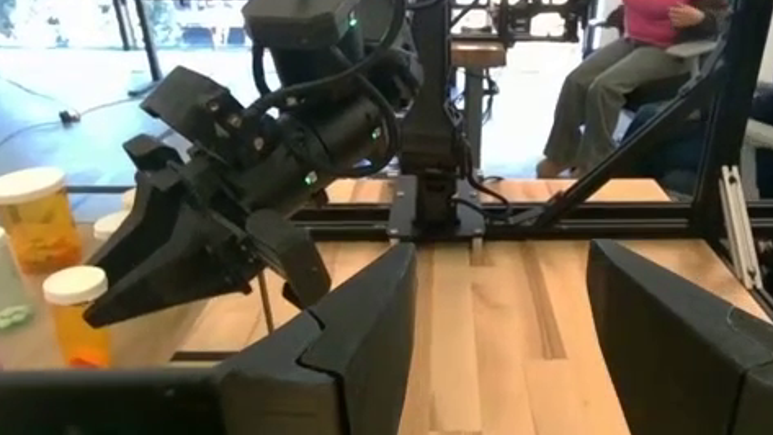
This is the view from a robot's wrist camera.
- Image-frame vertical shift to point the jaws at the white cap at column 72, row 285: down
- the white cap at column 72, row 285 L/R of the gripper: left
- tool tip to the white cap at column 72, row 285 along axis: 142 mm
